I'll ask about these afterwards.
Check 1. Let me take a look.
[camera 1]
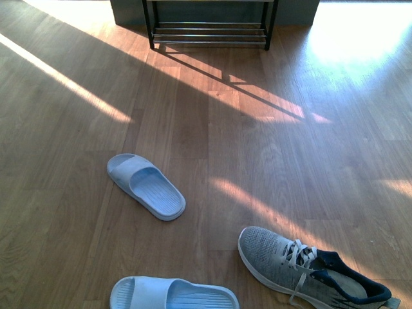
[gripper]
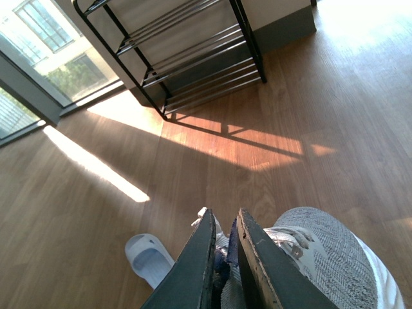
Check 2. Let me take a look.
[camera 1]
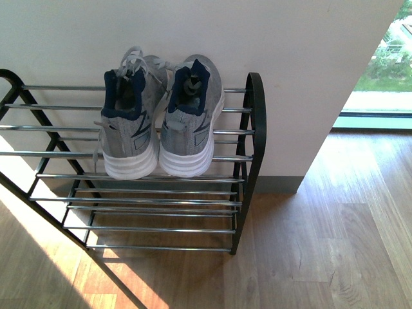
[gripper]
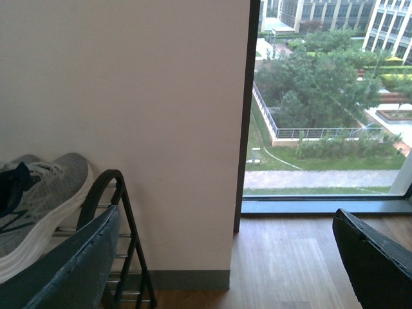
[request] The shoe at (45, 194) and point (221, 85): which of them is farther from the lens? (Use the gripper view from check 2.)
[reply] point (221, 85)
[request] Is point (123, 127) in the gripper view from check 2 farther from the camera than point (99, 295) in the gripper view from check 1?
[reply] no
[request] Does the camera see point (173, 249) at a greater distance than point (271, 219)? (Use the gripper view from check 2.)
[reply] no
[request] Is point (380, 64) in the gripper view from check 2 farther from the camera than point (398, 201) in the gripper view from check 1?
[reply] yes
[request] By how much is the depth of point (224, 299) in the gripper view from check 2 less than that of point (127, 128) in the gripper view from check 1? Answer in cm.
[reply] 46.7cm
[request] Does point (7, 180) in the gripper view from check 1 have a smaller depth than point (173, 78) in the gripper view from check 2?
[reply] no
